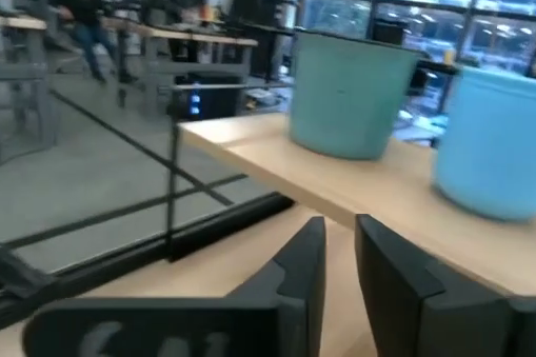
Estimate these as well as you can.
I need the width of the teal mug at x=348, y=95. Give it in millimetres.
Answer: 95
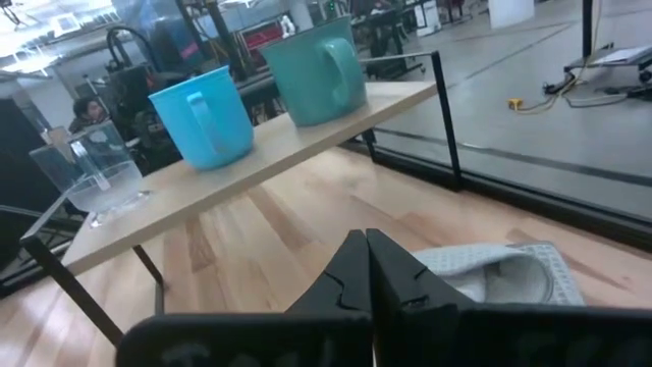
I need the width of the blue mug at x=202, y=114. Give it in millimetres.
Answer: 81
